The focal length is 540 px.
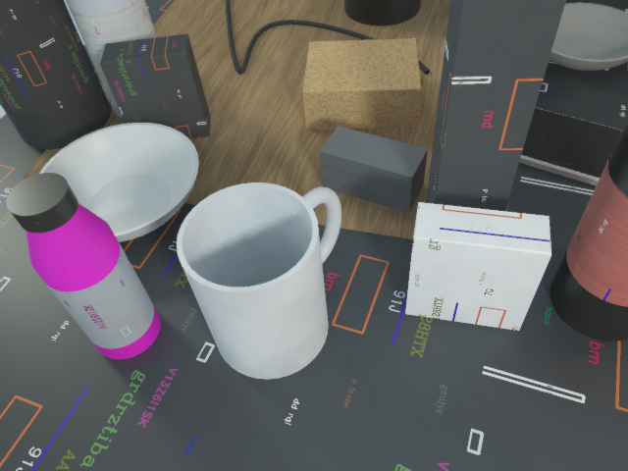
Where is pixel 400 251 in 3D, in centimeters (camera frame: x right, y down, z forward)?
(6.4, 1.2, 39.8)

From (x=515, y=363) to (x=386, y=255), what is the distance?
0.12 meters

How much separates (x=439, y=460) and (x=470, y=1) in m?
0.24

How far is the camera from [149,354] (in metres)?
0.36

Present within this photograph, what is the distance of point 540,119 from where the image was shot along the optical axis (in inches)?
18.40

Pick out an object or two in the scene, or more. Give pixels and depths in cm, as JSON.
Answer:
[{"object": "box", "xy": [362, 84], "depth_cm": 46.2}, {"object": "bottle", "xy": [84, 266], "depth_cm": 28.7}, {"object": "mug", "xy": [255, 253], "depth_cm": 36.0}, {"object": "block", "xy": [373, 168], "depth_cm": 40.2}]

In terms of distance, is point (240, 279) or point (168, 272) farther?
point (168, 272)

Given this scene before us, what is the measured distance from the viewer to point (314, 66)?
48.5 centimetres

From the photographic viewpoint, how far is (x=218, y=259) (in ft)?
1.12

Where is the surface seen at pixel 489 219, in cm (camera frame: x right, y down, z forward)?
(9.9, -0.9, 30.5)

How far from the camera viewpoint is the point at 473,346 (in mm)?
344

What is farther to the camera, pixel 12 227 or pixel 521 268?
pixel 12 227

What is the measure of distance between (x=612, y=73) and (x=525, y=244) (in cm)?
32.4

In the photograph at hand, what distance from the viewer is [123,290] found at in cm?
31.8

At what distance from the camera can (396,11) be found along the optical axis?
0.59 meters

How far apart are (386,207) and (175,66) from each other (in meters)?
0.21

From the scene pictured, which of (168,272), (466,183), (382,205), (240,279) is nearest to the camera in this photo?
(466,183)

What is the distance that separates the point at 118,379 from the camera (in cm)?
34.8
